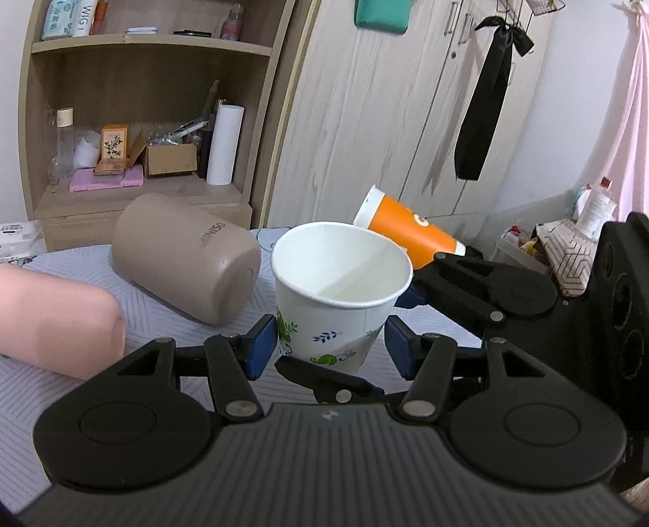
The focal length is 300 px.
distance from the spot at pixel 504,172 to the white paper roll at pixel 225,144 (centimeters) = 123.5
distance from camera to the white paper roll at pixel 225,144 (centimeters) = 60.0
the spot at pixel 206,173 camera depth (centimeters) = 64.6
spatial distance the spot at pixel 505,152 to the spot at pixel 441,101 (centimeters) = 65.0
